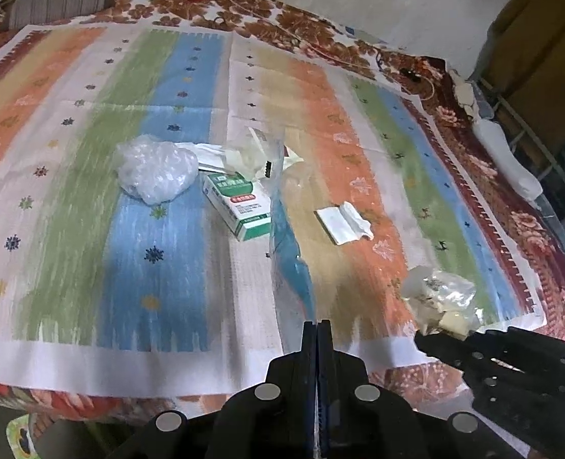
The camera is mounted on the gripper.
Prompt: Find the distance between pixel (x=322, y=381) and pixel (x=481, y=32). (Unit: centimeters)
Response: approximately 159.8 centimeters

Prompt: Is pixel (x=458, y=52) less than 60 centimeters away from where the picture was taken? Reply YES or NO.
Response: NO

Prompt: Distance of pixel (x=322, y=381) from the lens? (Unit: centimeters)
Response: approximately 8.3 centimeters

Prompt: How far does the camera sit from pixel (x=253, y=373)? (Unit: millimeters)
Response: approximately 294 millimeters

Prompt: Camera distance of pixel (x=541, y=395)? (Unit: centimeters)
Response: approximately 10.8 centimeters

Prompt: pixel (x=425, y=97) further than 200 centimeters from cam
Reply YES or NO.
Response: NO

